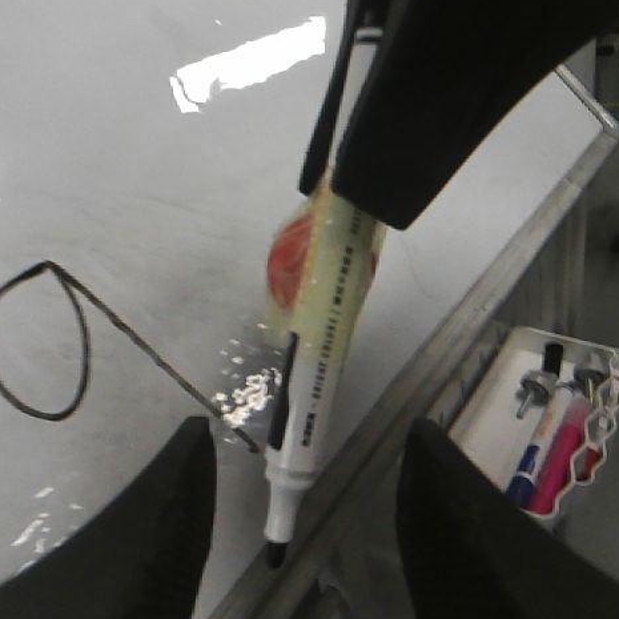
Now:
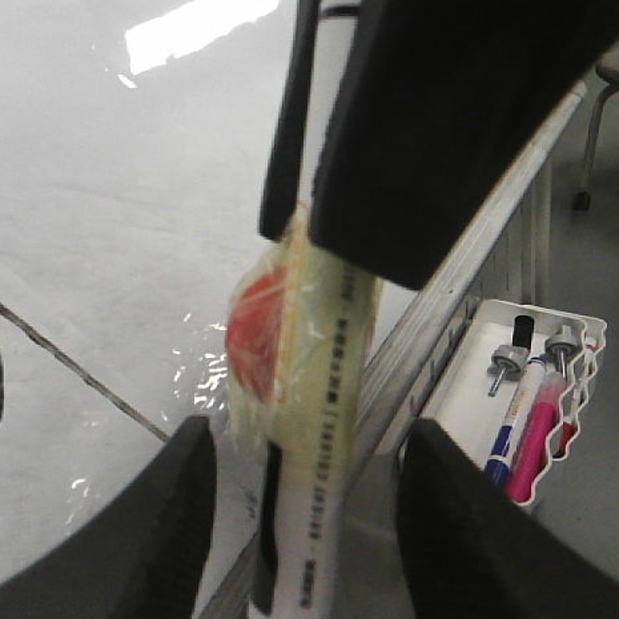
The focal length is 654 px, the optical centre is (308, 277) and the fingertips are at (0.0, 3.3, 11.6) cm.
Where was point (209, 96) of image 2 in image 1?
[267, 123]
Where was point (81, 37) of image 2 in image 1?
[162, 70]
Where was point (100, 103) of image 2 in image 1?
[175, 126]
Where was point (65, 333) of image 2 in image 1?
[142, 321]
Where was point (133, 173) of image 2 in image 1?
[202, 188]
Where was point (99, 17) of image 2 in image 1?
[174, 52]
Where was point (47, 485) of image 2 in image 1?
[121, 447]
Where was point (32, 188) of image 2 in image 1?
[119, 197]
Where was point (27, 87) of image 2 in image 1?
[115, 111]
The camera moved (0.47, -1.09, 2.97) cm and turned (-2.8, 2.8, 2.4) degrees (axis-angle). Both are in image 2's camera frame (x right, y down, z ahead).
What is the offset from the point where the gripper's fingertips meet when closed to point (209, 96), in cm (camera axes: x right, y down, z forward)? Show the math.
Same point in image 1: (267, 123)
Lens distortion: small
Without the rotation = (267, 123) rotated by (2.8, -2.8, -2.4) degrees = (227, 91)
Shift in x = 227 - 209 = 18 px
Pixels from centre = 227 - 308 = -81 px
Depth = (focal length * move right - pixels from centre * move ahead) / shift = (654 * 0.47 - (-81) * 2.97) / 18 = (307.38 - (-240.57)) / 18 = 547.95 / 18 = 30.4 cm
Right of the camera = (x - centre x) * depth / focal length = (209 - 308) * 30.4 / 654 = -4.6 cm
Down from the camera = (y - centre y) * depth / focal length = (96 - 277) * 30.4 / 654 = -8.4 cm
From the fingertips = (right, down, depth) - fingertips = (-4.6, -8.4, 30.4) - (0.0, 3.3, 11.6) = (-4.6, -11.7, 18.8) cm
Would closing now pinch that exact spot? no
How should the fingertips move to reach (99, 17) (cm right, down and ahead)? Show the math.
Same point in image 1: (174, 52)
Lens distortion: small
Without the rotation = (174, 52) rotated by (2.8, -2.8, -2.4) degrees = (127, 19)
Shift in x = 127 - 99 = 28 px
Pixels from centre = 127 - 308 = -181 px
Depth = (focal length * move right - pixels from centre * move ahead) / shift = (654 * 0.47 - (-181) * 2.97) / 28 = (307.38 - (-537.57)) / 28 = 844.95 / 28 = 30.2 cm
Right of the camera: about -9.5 cm
Down from the camera: about -11.8 cm
From the fingertips = (right, down, depth) - fingertips = (-9.5, -11.8, 30.2) - (0.0, 3.3, 11.6) = (-9.5, -15.1, 18.6) cm
Would closing now pinch that exact spot? no
